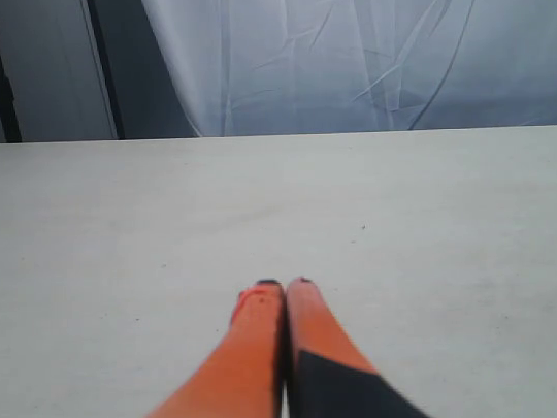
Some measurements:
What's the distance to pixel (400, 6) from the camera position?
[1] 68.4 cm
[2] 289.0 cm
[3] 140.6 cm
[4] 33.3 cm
1

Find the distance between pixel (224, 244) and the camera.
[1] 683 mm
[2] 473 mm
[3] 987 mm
2

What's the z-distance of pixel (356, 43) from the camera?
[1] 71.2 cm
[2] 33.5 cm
1

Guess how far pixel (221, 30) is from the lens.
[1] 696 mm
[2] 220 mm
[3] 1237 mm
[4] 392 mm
1

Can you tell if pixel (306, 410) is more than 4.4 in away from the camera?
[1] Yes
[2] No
2

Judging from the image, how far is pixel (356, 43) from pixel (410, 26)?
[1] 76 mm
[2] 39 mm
1

